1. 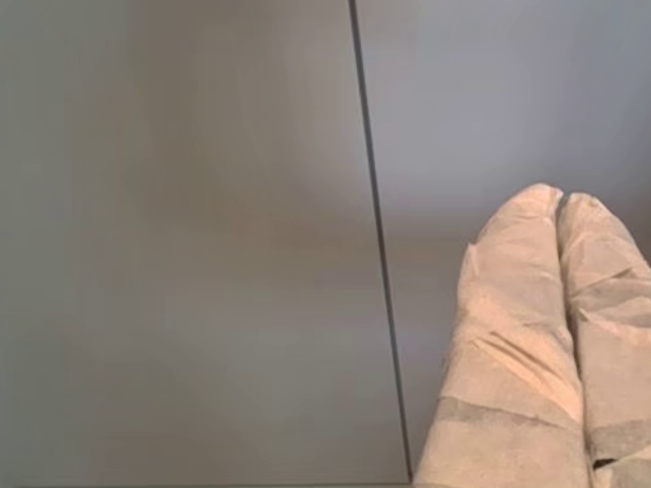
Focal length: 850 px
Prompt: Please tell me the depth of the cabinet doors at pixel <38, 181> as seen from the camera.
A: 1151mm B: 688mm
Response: B: 688mm

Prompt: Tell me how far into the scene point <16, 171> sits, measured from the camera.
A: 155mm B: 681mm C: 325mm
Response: B: 681mm

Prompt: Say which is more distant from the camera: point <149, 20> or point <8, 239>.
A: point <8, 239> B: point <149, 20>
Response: A: point <8, 239>

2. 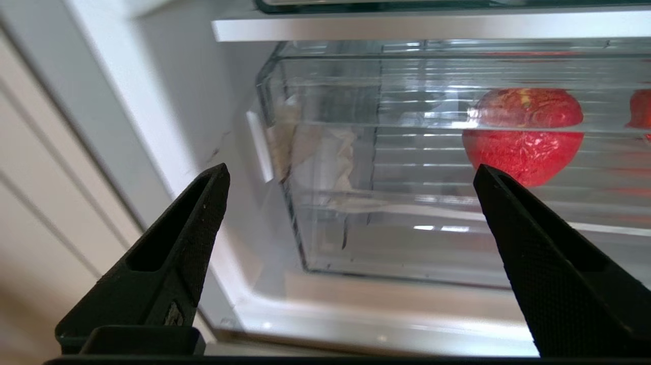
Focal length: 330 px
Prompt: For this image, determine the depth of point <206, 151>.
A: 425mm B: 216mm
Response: B: 216mm

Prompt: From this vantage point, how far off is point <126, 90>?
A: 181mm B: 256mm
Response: A: 181mm

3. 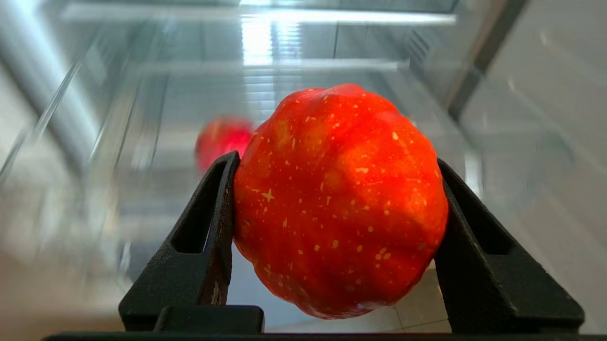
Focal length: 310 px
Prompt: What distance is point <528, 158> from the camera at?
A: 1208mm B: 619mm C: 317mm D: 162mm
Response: C: 317mm

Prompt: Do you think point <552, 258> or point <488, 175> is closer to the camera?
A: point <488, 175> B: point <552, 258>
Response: B: point <552, 258>

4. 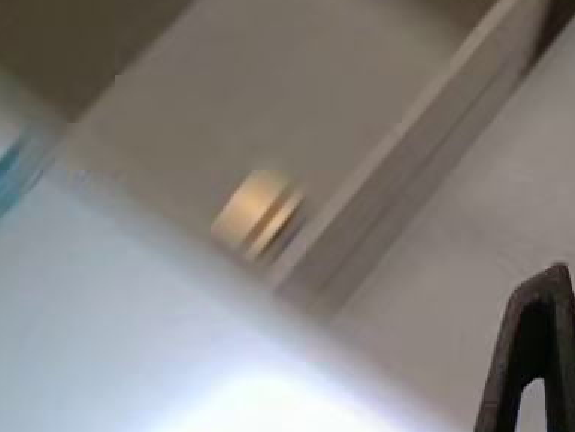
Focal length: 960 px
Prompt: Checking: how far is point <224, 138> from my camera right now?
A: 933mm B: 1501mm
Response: B: 1501mm

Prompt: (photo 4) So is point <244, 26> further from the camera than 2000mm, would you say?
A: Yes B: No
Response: B: No

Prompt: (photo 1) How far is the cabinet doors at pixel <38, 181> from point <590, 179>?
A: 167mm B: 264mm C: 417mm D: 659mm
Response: C: 417mm

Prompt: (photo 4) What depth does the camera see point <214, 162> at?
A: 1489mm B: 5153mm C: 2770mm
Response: A: 1489mm

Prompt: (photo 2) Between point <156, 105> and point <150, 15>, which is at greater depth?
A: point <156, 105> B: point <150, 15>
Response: A: point <156, 105>

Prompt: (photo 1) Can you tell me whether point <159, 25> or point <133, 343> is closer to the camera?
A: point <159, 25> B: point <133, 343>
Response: A: point <159, 25>

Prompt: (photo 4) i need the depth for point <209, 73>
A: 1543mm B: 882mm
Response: A: 1543mm

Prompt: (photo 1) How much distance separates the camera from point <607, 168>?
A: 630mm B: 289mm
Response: A: 630mm

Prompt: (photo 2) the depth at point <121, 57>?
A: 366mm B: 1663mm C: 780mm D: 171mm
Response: D: 171mm

